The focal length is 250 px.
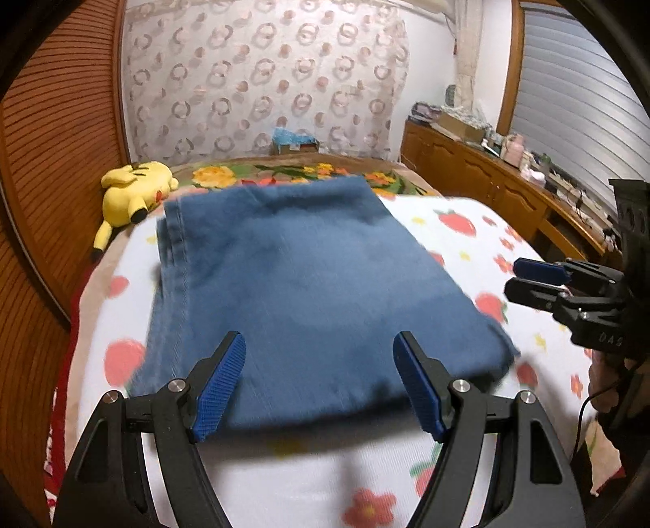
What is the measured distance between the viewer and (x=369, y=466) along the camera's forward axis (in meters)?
0.123

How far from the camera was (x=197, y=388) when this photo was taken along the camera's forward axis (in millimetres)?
70

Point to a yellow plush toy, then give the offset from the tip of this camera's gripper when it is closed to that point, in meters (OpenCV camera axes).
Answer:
(132,193), offset (-0.594, -0.285, 0.474)

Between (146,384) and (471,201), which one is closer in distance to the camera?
(146,384)

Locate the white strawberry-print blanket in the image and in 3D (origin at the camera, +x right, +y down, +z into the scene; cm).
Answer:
(467, 244), at (21.9, -4.2, 32.4)

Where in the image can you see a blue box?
[295, 140]

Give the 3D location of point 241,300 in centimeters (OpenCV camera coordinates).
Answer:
(-5.6, 2.0, 17.3)

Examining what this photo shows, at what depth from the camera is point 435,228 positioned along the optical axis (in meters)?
0.342

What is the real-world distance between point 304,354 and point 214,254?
0.117 meters

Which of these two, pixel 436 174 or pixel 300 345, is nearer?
pixel 300 345

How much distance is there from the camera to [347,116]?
1.708 meters

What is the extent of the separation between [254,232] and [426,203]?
314mm

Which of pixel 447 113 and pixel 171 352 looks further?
pixel 447 113

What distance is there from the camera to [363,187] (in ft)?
0.881

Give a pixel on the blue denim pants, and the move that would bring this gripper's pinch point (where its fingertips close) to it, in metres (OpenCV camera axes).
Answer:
(309, 284), offset (-0.008, -0.025, 0.062)

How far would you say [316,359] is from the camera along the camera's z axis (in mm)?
146

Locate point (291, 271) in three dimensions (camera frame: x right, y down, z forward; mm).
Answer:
(-23, -1, 199)

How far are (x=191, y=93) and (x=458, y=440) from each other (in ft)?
6.683

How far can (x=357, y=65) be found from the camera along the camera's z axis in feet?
4.635

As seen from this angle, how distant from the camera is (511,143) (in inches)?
44.16

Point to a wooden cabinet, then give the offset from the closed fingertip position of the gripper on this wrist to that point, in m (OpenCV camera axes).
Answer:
(488, 183), offset (1.033, -0.580, 1.083)

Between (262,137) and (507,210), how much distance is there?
1.752 m
